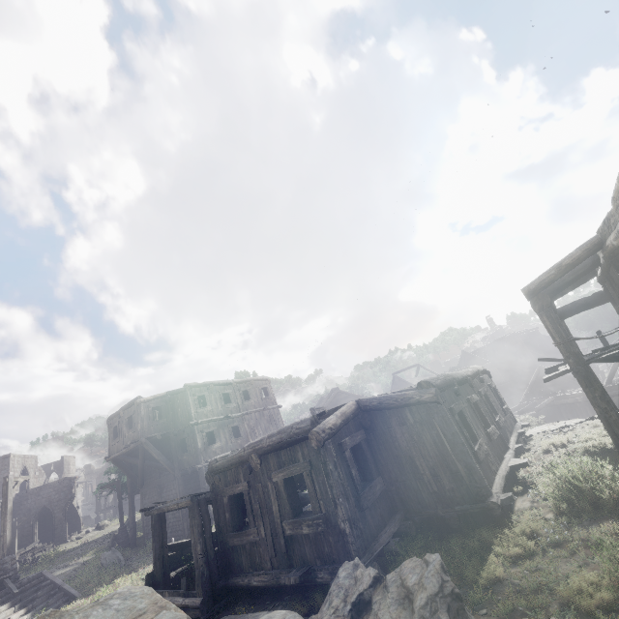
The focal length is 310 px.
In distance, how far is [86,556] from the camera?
25531 millimetres

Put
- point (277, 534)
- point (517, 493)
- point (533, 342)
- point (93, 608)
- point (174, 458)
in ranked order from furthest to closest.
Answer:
1. point (533, 342)
2. point (174, 458)
3. point (517, 493)
4. point (277, 534)
5. point (93, 608)

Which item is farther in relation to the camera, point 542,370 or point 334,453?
point 542,370

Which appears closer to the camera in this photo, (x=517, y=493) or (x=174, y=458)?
(x=517, y=493)

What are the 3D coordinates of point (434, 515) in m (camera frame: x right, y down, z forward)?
(3.09, 5.07, 7.64)

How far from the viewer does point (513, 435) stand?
1212cm

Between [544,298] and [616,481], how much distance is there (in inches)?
200

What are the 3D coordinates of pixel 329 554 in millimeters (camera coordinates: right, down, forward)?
(436, 5394, 6809)

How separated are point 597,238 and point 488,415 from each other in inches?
258

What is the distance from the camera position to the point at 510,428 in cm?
1258

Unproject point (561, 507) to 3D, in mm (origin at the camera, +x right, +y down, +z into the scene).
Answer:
(5425, 4259, 6664)

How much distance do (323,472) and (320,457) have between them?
1.03ft

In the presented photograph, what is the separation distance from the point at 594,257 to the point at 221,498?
47.4 ft

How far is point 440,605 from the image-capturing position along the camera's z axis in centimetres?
299

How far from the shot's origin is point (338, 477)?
7070mm

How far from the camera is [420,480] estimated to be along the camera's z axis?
26.3 ft

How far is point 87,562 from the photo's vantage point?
24156 mm

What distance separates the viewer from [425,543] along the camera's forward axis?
19.9 feet

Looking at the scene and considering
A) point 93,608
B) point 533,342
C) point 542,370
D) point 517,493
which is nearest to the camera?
point 93,608

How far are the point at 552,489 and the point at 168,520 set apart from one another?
23.0 metres

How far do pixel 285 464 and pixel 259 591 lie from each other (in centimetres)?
349

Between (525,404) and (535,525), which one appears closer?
(535,525)

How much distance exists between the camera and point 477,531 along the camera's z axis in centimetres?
672
